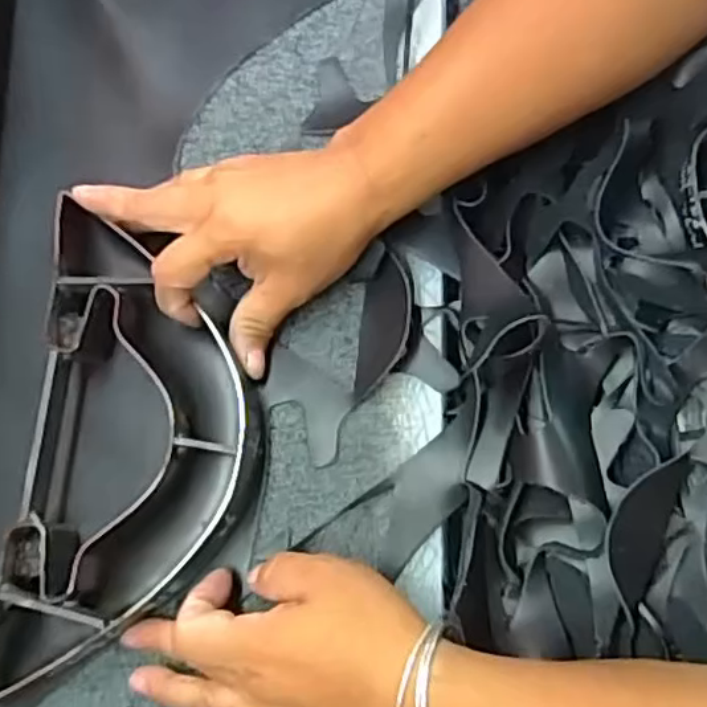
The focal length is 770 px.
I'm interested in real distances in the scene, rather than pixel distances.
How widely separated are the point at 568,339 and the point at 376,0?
0.241 metres

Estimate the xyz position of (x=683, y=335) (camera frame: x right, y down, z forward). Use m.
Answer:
(0.180, -0.010, 0.403)

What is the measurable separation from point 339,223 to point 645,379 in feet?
0.598

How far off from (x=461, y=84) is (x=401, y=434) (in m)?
0.182

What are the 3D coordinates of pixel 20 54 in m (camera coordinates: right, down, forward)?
(-0.216, -0.197, 0.543)

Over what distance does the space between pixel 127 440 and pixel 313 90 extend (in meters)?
0.235

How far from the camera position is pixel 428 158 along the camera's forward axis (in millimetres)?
391

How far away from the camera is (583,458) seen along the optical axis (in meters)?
0.387

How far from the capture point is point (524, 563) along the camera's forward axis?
40.7 centimetres

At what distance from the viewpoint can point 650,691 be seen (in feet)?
0.993

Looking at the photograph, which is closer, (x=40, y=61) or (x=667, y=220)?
(x=667, y=220)

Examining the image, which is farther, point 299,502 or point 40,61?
point 40,61

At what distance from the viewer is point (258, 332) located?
0.421m

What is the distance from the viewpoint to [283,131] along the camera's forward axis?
18.60 inches

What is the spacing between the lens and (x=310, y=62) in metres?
0.480

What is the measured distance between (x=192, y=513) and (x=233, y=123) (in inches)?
9.11

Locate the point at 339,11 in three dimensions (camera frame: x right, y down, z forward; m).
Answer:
(-0.006, -0.211, 0.486)

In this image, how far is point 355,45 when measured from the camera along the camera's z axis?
477 millimetres

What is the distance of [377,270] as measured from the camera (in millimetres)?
431

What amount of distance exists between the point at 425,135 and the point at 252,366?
0.151m
